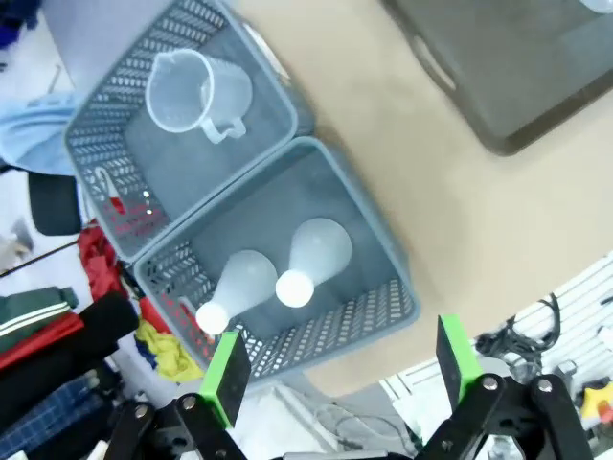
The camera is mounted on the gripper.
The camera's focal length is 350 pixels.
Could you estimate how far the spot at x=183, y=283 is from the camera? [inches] about 19.4 in
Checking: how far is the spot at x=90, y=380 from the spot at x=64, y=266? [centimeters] about 125.2 cm
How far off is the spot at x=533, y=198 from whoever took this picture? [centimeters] about 39.1 cm
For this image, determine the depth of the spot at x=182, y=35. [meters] about 0.377 m
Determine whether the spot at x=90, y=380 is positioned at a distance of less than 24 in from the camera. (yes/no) no
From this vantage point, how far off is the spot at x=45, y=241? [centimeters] about 195.6 cm
